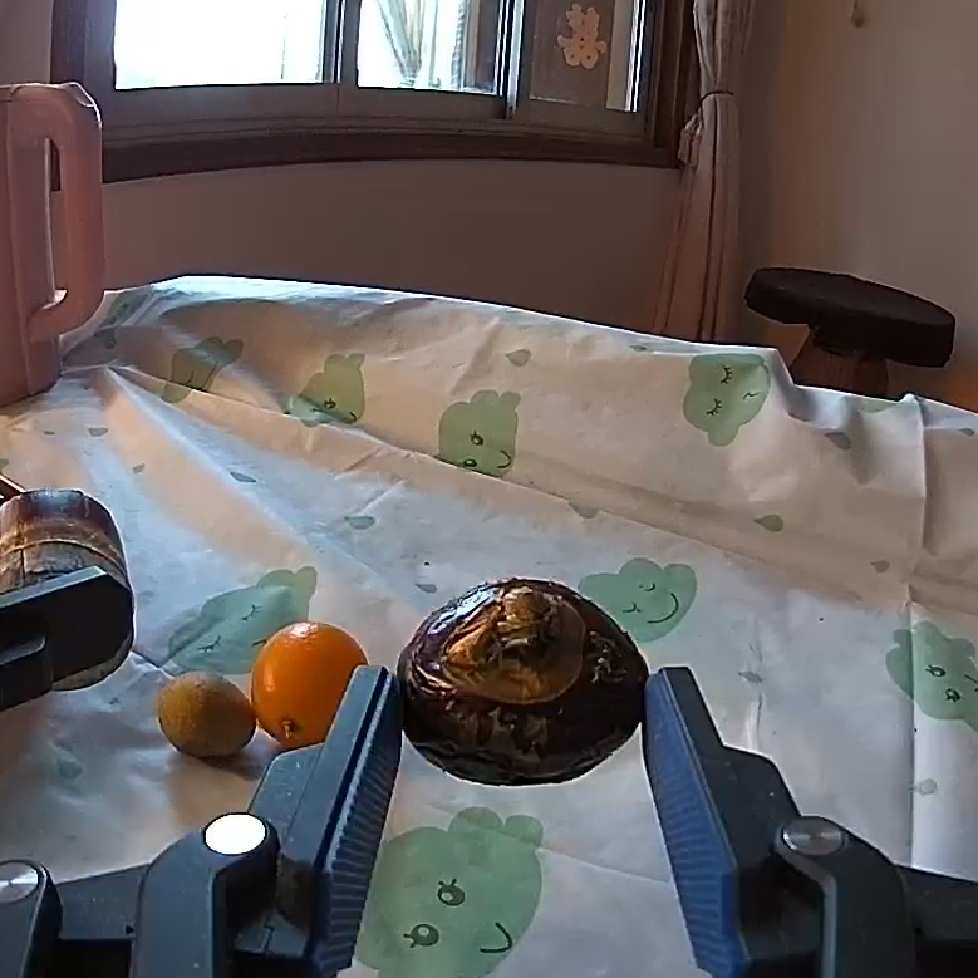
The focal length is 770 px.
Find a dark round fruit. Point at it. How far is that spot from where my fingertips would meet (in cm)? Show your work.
Where the fingertips would meet: at (522, 699), depth ≈ 12.9 cm
Dark round fruit: at (524, 684), depth ≈ 11.3 cm
Ahead = object depth - fingertip depth = 11.3 - 12.9 = -1.6 cm
Right of the fingertips ≈ 0.0 cm
Down from the fingertips ≈ -0.7 cm
Distance = √(ahead² + right² + down²) = √((-1.6)² + 0.0² + (-0.7)²) = 1.7 cm
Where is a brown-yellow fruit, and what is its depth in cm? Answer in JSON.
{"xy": [204, 712], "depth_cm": 19.6}
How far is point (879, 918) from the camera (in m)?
0.060
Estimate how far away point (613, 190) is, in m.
2.023
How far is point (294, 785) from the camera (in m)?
0.088
